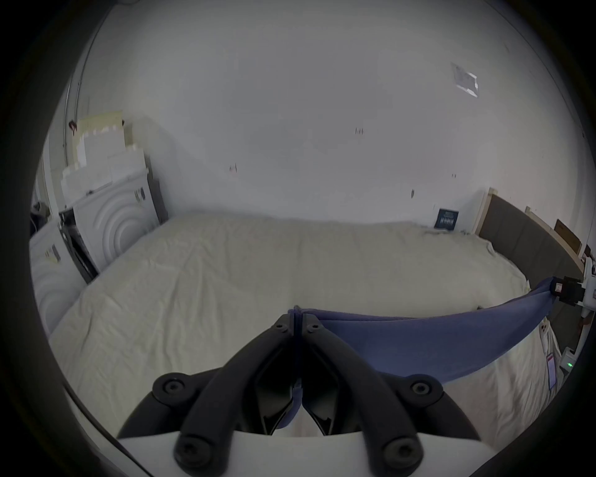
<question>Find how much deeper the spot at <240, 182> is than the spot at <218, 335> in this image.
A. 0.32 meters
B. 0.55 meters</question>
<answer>B.</answer>
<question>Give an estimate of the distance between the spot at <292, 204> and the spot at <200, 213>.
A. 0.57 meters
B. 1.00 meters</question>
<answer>A.</answer>
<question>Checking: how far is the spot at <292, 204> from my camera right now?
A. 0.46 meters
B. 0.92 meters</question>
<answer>B.</answer>
